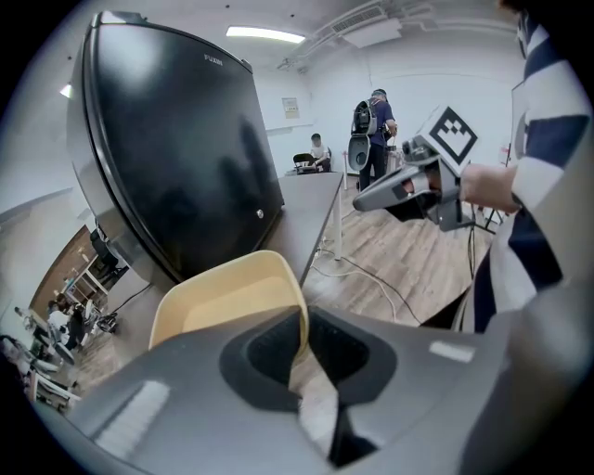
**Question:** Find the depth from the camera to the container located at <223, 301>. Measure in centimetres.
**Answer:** Roughly 15.4 cm

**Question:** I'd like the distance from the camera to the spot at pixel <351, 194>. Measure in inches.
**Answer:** Roughly 93.6 in

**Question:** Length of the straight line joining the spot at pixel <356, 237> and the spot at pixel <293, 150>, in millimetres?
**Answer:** Roughly 3287 mm

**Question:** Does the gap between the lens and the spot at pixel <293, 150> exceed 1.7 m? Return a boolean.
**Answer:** True

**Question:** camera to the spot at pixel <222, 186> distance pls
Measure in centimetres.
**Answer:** Roughly 21.7 cm

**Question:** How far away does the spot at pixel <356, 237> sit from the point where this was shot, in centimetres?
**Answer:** Roughly 147.9 cm

